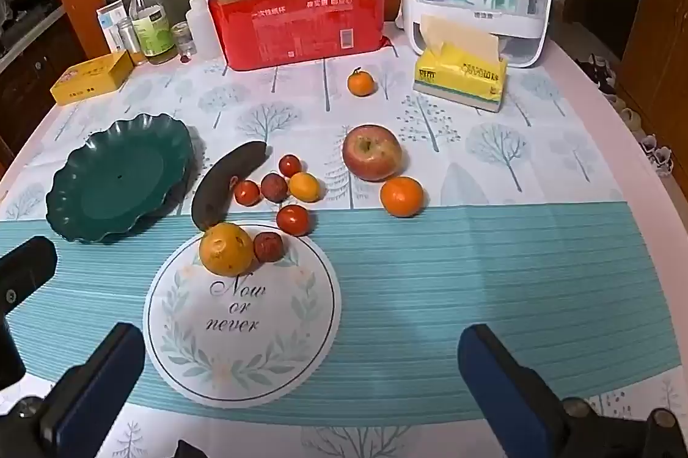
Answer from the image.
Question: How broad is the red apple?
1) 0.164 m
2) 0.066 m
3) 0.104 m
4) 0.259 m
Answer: 2) 0.066 m

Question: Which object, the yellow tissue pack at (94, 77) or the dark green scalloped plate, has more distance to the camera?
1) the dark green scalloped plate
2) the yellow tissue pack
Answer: 2) the yellow tissue pack

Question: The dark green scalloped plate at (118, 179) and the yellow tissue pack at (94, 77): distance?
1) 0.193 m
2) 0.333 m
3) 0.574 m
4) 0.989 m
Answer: 2) 0.333 m

